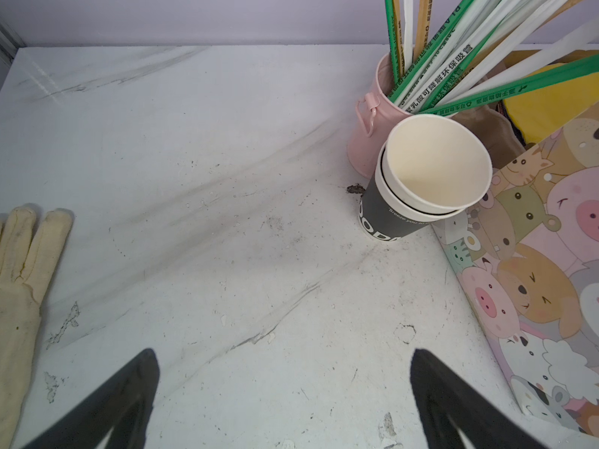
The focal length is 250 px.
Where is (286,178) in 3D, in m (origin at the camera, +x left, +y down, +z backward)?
(0.018, -0.059, -0.346)

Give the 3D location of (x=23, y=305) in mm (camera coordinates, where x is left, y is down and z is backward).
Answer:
(293, 80, -253)

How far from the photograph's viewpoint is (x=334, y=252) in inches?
12.41

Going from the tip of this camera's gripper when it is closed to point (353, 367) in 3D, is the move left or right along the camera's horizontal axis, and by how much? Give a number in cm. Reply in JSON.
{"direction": "right", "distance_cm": 6.3}

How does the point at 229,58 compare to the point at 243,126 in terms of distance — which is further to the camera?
the point at 229,58

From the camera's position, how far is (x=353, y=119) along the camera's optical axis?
15.35 inches

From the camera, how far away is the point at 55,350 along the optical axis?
0.833 ft

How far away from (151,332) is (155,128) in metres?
0.261

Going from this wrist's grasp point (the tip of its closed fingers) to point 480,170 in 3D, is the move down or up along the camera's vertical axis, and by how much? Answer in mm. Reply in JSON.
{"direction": "up", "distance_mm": 93}

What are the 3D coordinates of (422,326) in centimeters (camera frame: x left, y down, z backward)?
(-13.8, 10.8, -29.4)

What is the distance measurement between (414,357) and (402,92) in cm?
27.7

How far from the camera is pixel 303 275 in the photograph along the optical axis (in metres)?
0.302

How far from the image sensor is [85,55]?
15.48 inches

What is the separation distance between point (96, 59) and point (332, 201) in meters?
0.441

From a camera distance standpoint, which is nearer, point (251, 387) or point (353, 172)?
point (251, 387)

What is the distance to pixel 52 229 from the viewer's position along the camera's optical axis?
0.285m

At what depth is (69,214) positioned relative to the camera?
0.975 ft

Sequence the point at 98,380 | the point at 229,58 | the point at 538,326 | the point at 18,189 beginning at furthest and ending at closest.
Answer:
the point at 229,58 → the point at 18,189 → the point at 98,380 → the point at 538,326

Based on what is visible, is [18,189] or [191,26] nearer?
[18,189]

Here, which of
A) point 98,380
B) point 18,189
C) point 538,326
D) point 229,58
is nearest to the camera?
point 538,326

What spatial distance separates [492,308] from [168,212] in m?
0.378

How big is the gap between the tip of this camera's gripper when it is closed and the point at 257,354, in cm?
19.7

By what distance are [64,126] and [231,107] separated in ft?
0.789

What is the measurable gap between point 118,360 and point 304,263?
0.220 meters

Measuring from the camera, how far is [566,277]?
0.195m

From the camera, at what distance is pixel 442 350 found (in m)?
0.288

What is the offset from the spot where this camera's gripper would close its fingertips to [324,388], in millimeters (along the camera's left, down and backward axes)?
(-30, 109, -170)
